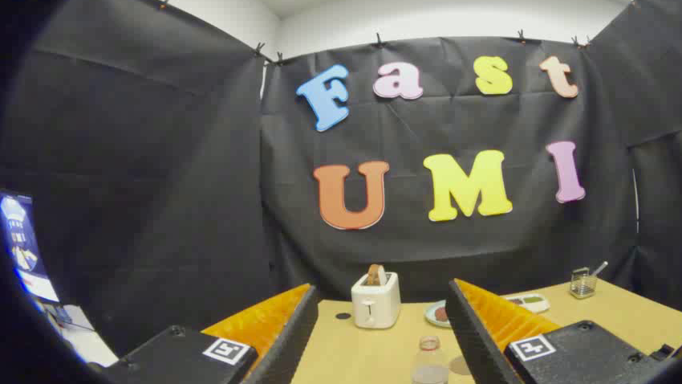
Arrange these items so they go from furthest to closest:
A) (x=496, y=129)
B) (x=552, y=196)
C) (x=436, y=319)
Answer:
(x=496, y=129)
(x=552, y=196)
(x=436, y=319)

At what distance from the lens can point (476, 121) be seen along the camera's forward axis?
3.368 feet

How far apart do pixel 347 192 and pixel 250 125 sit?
60.8 centimetres

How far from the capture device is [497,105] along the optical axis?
1011 mm

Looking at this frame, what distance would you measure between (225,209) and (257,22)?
2.122 meters

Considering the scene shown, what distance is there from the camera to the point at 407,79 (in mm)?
1164

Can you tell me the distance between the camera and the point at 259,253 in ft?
3.621

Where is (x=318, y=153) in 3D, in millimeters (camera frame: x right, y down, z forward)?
(-105, -205, 1205)

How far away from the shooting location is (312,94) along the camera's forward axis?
129.5 centimetres

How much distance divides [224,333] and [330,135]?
1.180 metres

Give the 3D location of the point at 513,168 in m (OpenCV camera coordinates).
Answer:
(0.722, -0.113, 0.937)

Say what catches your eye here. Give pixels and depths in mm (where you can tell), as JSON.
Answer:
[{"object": "plate", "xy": [437, 313], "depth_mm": 727}, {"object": "flat tray", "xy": [531, 303], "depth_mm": 636}, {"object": "small dark disc", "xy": [343, 316], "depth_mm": 843}, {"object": "round brownish coaster", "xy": [460, 365], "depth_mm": 403}, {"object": "wooden table", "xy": [355, 376], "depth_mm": 461}, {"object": "glass cup", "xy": [582, 282]}]

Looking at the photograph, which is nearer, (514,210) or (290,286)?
(514,210)

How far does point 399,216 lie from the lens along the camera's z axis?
40.67 inches

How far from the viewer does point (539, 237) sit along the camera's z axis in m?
0.846

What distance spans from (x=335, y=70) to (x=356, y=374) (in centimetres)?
148.9

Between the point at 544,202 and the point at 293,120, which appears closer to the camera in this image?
the point at 544,202

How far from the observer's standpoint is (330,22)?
1.866 meters
